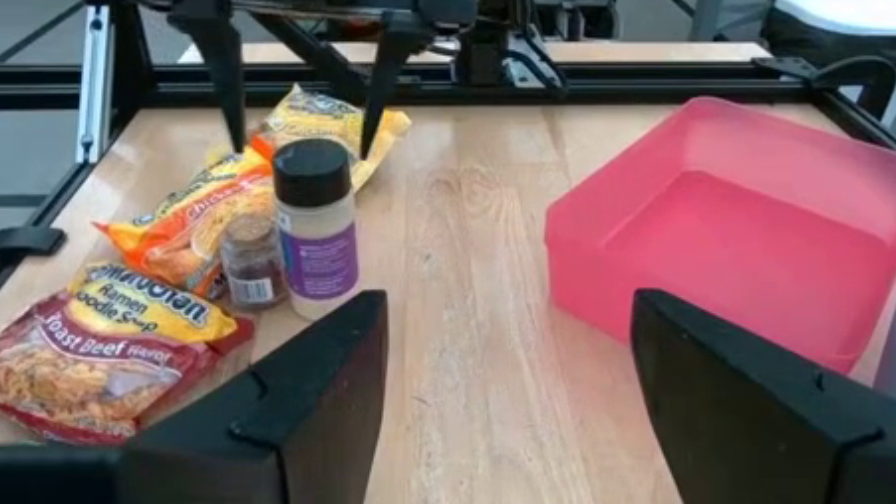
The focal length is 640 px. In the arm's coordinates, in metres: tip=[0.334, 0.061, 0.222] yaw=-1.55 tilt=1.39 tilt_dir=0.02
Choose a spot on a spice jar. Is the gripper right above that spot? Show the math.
Spice jar: at (316, 221)
Where the gripper would land: below the picture
Offset right in the picture: about -0.088 m
Offset up in the picture: about 0.227 m
Picture right, in the arm's axes = (cos(yaw), sin(yaw)) = (cos(-1.55), sin(-1.55)) = (0.021, -1.000)
Picture up, in the arm's axes = (-sin(yaw), cos(yaw)) = (1.000, 0.021)
Move = offset right * picture right + offset up * picture up = -0.088 * (0.021, -1.000) + 0.227 * (1.000, 0.021) = (0.225, 0.093) m
New position = tip + move = (0.334, 0.061) + (0.225, 0.093) = (0.559, 0.154) m
Length of the move = sqrt(0.225^2 + 0.093^2) = 0.243 m
Lined up (within 0.02 m)? 0.243 >= 0.02, so no
